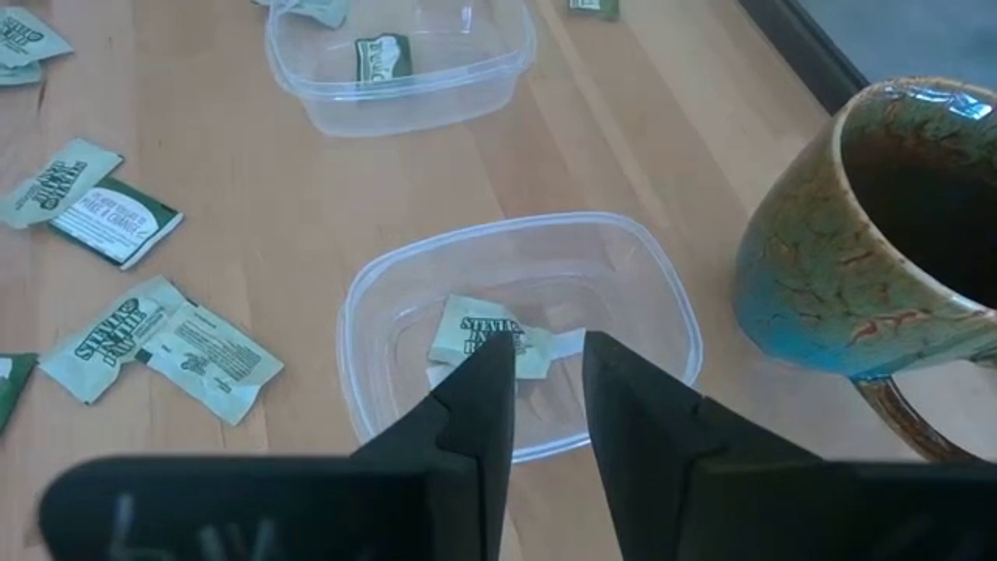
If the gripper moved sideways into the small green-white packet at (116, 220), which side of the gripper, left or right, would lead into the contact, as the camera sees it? left
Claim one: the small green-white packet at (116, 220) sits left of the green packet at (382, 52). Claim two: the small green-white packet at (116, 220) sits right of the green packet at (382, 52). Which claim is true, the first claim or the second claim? the first claim
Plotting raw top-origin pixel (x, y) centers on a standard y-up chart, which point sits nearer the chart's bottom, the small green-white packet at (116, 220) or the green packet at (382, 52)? the green packet
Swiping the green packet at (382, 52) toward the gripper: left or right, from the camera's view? right
